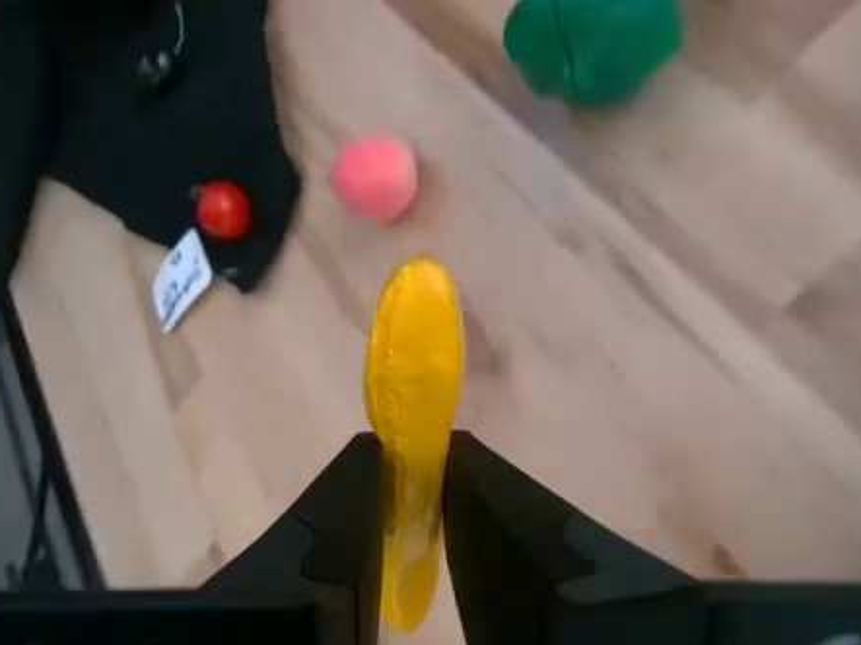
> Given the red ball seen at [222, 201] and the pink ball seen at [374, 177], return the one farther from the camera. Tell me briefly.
The red ball, I'd say.
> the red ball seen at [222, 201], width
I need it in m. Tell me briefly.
My estimate is 0.025m.
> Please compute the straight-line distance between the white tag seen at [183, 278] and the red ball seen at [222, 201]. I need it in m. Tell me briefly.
~0.057m
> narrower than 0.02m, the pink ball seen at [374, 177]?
No
